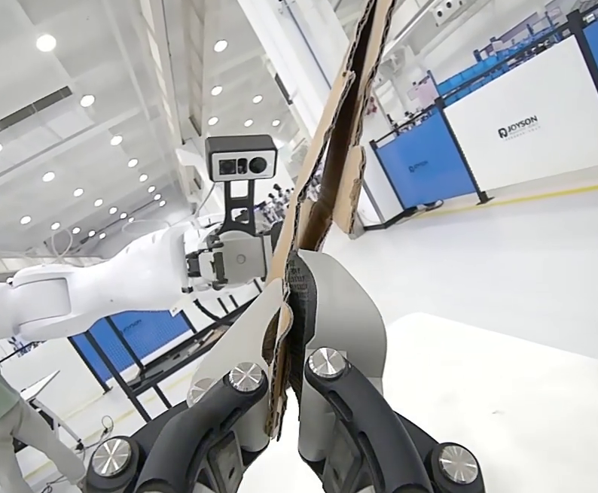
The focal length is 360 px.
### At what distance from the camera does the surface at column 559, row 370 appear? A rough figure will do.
0.4 meters

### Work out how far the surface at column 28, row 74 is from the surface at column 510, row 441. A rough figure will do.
5.4 meters

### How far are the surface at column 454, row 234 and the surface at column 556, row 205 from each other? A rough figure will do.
0.9 meters

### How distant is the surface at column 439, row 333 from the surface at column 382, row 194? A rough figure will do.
4.2 meters

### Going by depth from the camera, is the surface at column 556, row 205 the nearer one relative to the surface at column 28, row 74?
Yes

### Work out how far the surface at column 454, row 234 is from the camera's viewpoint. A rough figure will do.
3.3 meters

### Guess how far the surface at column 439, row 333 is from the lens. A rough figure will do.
0.7 meters

